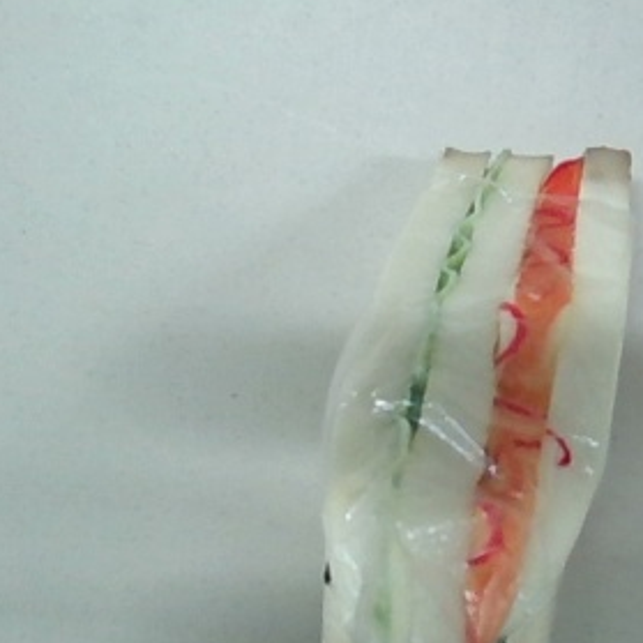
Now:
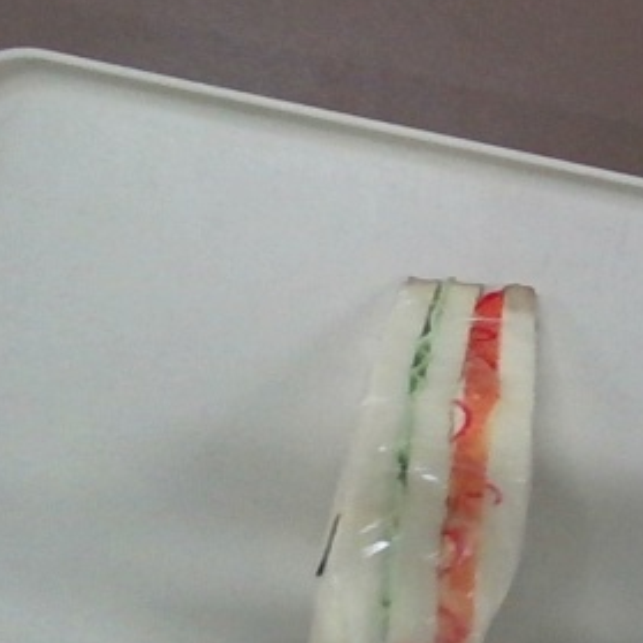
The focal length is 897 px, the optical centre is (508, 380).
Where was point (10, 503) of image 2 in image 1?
out of view
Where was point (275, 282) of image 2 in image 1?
[228, 98]
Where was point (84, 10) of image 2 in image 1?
out of view
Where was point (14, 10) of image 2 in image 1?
out of view
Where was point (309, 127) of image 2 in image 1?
out of view
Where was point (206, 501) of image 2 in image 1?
[171, 399]
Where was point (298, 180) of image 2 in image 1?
out of view
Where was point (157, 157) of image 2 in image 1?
out of view
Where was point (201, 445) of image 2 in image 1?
[156, 328]
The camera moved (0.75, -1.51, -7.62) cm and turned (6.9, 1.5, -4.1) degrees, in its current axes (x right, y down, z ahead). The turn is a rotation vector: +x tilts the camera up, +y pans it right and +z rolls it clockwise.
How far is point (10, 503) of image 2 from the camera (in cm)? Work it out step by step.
Same point in image 1: out of view, so can't triangulate
Estimated depth ≈ 30.6 cm
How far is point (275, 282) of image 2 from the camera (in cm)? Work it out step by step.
Same point in image 1: (228, 98)
Lens distortion: small
Corrected for the turn = (228, 98) rotated by (-6.9, -1.5, 4.1) degrees = (228, 192)
Disparity in y = 192 - 282 = -90 px
Pixels from centre = 192 - 380 = -188 px
Depth = (focal length * move down - pixels from centre * move ahead) / disparity = (897 * (-1.51) - (-188) * (-7.62)) / (-90) = (-1354.47 - 1432.56) / (-90) = -2787.03 / (-90) = 31.0 cm
